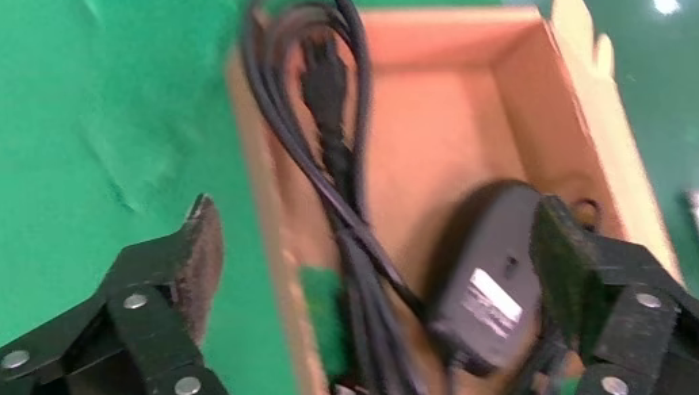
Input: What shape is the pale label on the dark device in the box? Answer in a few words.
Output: Roughly rectangular
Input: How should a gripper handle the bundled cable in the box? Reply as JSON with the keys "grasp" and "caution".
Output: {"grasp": "Close the jaws around the whole bundle so that all the loops lift together.", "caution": "Lift slowly and watch for snagging, and avoid pulling hard on a single strand."}
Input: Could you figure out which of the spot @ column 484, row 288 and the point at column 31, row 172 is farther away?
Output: The spot @ column 484, row 288
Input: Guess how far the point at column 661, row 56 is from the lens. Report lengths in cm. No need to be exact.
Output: 147 cm
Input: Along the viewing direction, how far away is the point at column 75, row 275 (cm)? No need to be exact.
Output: 25 cm
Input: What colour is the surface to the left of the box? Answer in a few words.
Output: Bright green
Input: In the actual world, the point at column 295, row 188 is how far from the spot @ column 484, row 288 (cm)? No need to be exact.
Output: 11 cm
